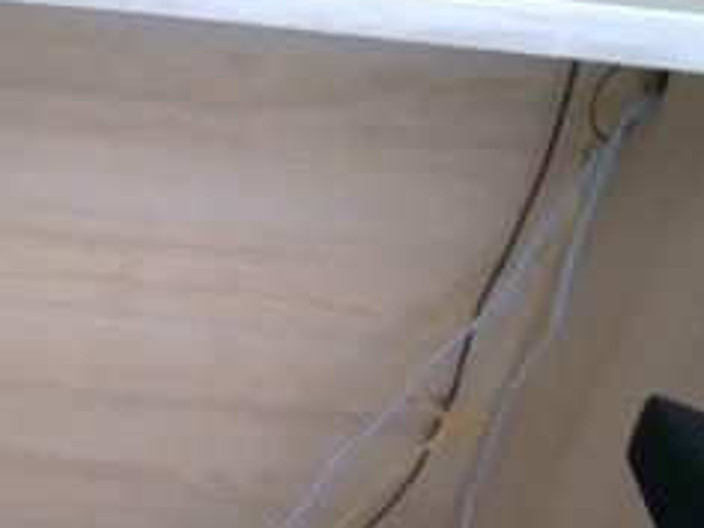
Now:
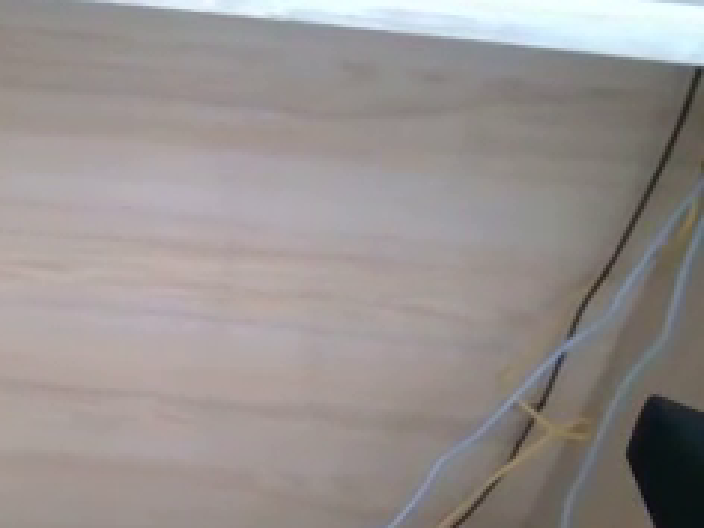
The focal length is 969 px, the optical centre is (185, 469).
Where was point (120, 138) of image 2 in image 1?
[3, 128]
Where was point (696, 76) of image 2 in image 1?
[574, 68]
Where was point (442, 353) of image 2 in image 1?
[345, 347]
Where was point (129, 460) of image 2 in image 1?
[41, 453]
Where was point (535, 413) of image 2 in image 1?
[433, 405]
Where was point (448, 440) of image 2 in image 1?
[359, 434]
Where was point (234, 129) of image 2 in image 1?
[115, 119]
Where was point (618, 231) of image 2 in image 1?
[511, 224]
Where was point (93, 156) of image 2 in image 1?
out of view
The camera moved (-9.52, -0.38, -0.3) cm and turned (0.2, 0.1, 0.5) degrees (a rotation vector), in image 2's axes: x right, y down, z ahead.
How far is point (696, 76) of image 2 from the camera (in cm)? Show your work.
Match in image 1: (574, 68)
Lens distortion: too large to triangulate
Depth ≈ 70.1 cm
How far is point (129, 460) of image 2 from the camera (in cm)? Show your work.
Match in image 1: (41, 453)
Lens distortion: small
Without the rotation = (41, 453) rotated by (-0.2, -0.1, -0.5) degrees = (39, 458)
Shift in x = 39 − 129 = -90 px
Pixels from centre = 39 − 185 = -146 px
Depth = (focal length × move right − pixels from centre × move ahead) ÷ shift = (969 × (-9.52) − (-146) × (-0.3)) ÷ (-90) = (-9224.88 − 43.8) ÷ (-90) = -9268.68 ÷ (-90) = 103.0 cm
